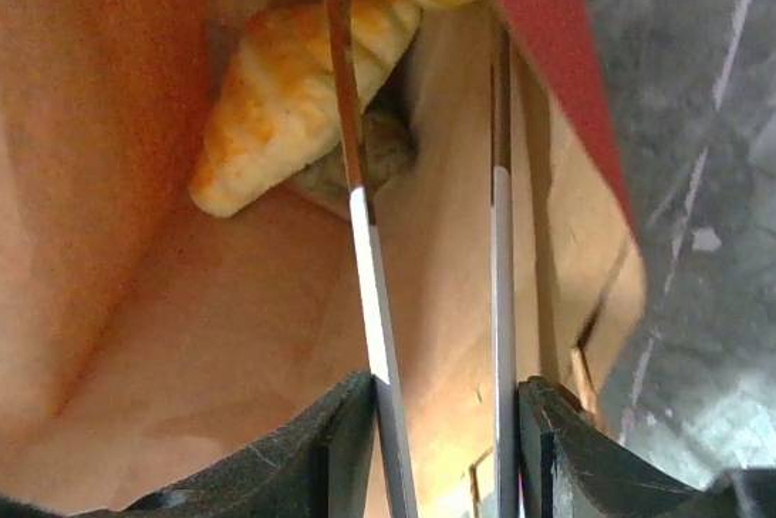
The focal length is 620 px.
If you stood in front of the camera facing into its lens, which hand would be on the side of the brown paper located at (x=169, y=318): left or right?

right

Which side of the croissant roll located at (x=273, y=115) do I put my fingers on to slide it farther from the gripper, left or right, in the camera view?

right

